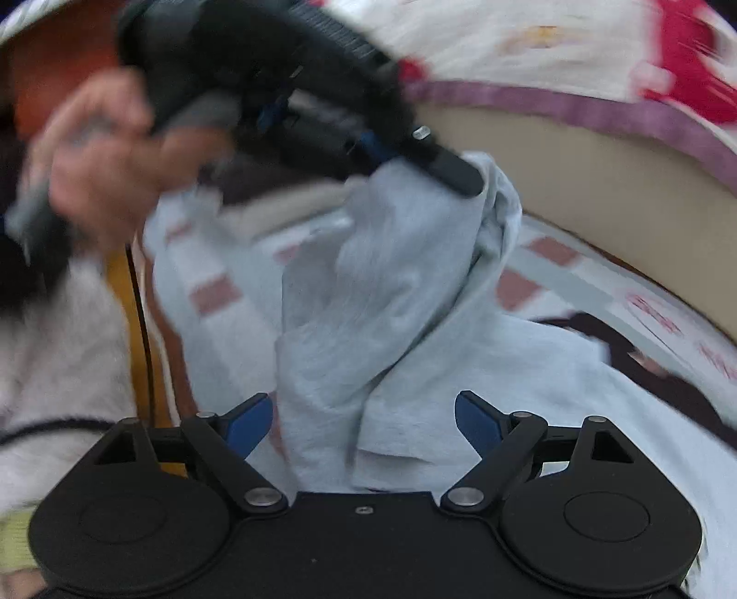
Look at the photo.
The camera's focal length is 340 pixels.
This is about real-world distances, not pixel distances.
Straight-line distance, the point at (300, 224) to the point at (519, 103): 37.9 centimetres.
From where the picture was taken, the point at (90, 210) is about 11.0 centimetres away.
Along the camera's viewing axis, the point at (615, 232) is 37.2 centimetres out.
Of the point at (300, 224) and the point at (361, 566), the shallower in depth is the point at (361, 566).
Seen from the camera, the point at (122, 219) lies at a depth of 12.7 centimetres.
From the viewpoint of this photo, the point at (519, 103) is 38.4 centimetres away.
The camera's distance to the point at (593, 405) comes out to 22.8 centimetres.
